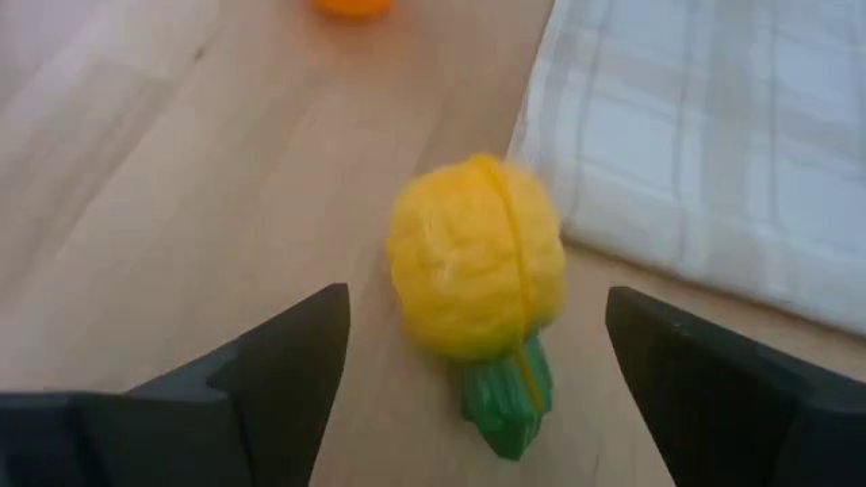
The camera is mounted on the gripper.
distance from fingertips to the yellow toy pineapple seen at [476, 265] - 1.3 cm.
